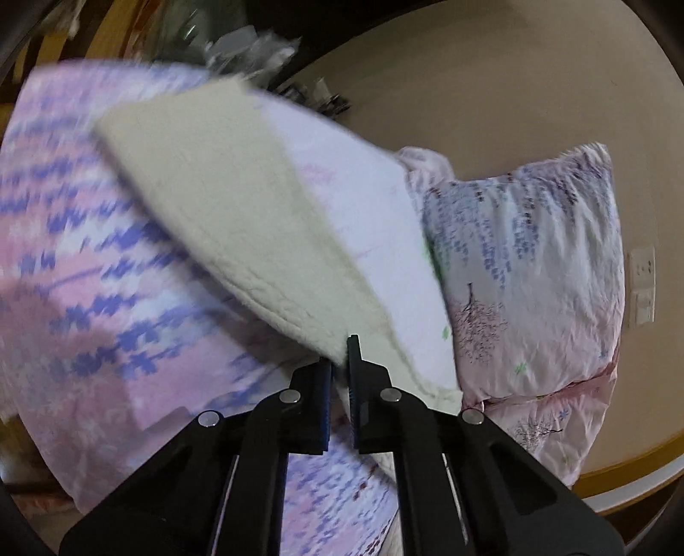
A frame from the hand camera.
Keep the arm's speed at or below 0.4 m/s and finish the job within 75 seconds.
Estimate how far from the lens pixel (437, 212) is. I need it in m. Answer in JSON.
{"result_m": 0.38}
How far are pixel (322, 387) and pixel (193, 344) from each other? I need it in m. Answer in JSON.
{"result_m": 0.08}
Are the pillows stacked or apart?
The pillows are stacked, one on top of the other.
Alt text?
A black two-fingered gripper reaches toward a cream cloth lying on a bed with patterned bedding.
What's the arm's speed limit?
The arm's speed limit is 0.4 m/s.
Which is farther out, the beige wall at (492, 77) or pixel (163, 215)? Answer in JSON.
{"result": "beige wall at (492, 77)"}
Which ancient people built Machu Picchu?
The Inca
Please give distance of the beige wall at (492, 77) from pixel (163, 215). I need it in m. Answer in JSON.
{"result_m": 0.60}
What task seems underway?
Handling or folding a cream cloth
